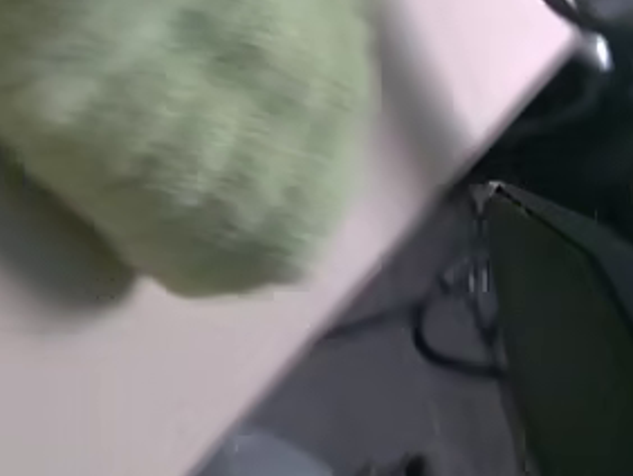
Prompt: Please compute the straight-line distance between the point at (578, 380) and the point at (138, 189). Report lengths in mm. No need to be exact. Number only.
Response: 86

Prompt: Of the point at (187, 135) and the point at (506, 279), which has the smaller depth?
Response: point at (506, 279)

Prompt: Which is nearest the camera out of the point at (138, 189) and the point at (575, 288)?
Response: point at (575, 288)

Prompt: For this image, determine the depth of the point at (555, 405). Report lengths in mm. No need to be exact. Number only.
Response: 112

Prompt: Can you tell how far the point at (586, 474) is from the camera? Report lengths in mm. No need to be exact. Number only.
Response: 103

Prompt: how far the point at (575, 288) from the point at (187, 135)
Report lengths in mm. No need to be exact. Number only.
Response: 77

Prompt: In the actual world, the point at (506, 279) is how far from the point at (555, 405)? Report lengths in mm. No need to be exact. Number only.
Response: 21

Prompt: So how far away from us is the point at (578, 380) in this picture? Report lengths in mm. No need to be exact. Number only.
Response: 107

